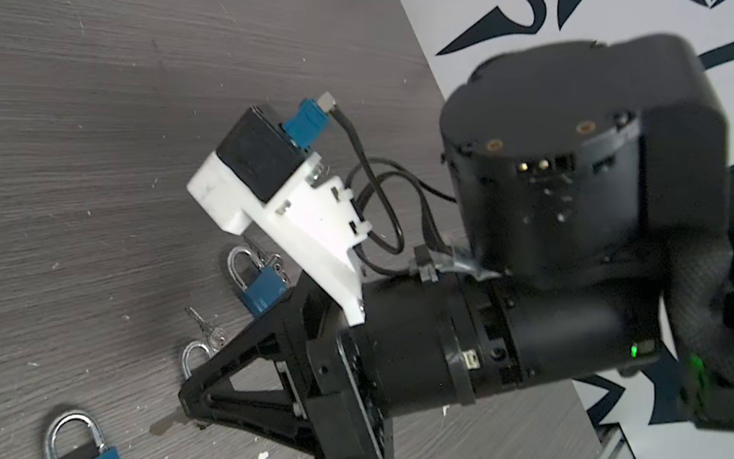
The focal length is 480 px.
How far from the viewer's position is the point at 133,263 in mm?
304

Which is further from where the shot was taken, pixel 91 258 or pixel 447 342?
pixel 91 258

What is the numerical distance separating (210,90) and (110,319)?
22.6 cm

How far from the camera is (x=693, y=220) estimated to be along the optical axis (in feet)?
0.545

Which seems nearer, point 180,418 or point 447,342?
point 447,342

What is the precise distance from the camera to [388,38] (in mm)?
728

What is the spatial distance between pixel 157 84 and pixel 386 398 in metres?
0.308

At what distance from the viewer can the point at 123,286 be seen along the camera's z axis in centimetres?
29.3

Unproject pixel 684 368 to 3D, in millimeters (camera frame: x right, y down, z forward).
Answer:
(102, 44, 191)

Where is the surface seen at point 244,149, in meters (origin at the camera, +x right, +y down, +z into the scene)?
(-0.051, -0.031, 0.193)

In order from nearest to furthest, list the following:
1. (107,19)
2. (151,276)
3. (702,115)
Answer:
(702,115), (151,276), (107,19)

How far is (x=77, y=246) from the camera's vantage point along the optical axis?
278 mm

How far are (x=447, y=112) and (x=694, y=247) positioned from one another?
81 millimetres

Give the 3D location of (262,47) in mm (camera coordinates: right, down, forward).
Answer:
(-114, -180, 504)

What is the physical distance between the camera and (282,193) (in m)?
0.194

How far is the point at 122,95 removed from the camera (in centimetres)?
34.8

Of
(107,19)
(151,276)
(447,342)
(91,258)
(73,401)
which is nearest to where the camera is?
(447,342)

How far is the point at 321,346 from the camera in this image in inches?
7.07

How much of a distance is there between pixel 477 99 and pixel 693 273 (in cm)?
8.1

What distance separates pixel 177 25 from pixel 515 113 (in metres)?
0.369

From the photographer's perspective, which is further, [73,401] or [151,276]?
[151,276]

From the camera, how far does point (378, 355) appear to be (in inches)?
8.01

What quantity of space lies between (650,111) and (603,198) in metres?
0.023
